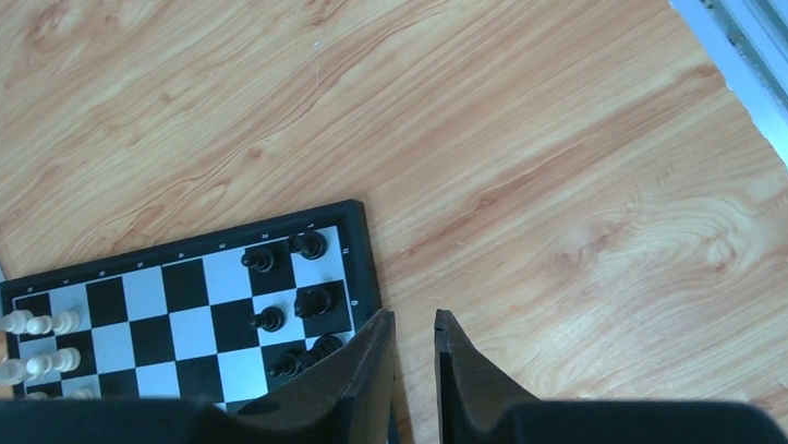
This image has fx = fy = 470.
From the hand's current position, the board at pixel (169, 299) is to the left.
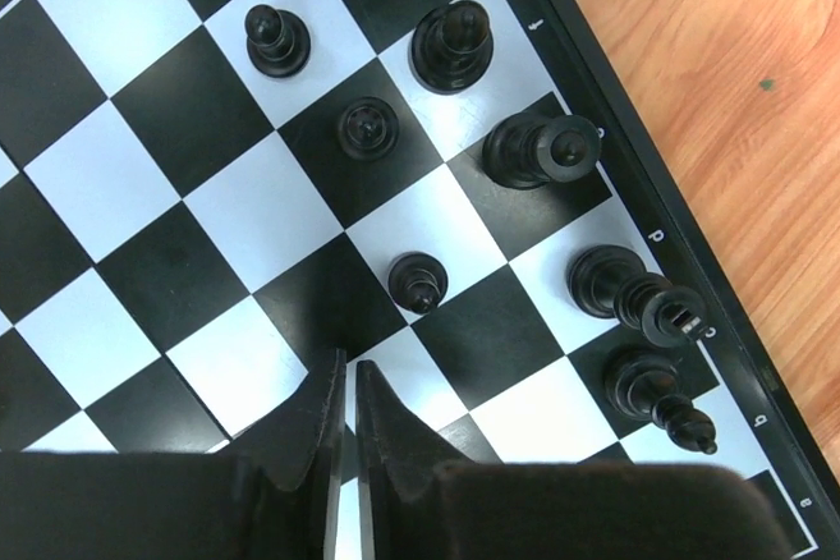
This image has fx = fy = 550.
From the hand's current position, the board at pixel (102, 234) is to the left.
